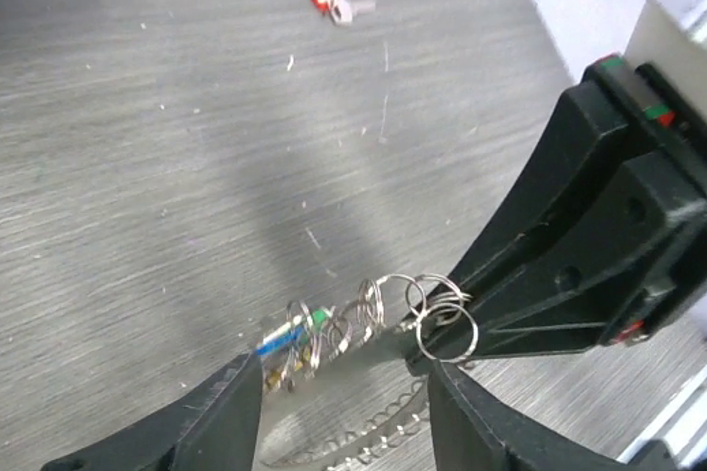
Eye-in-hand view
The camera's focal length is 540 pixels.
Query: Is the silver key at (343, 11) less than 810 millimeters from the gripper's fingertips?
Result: Yes
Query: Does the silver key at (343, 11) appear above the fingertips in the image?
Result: Yes
